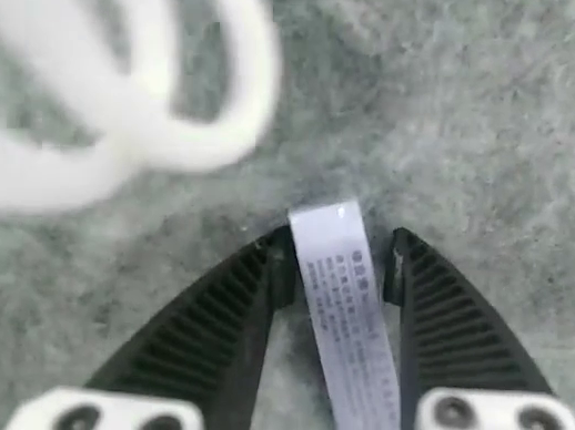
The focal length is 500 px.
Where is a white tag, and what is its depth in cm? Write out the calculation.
Position in the image: (343, 309)
Endpoints: (313, 327), (381, 312)
Size in pixels = sqrt((381 - 313)**2 + (327 - 312)**2) = 70 px
Real size ~ 1.5 cm
Depth = focal length * real size / size in pixels = 500 * 1.5 / 70 = 10.7 cm
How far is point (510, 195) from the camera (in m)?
0.13
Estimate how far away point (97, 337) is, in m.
0.12
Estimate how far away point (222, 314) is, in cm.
9.6
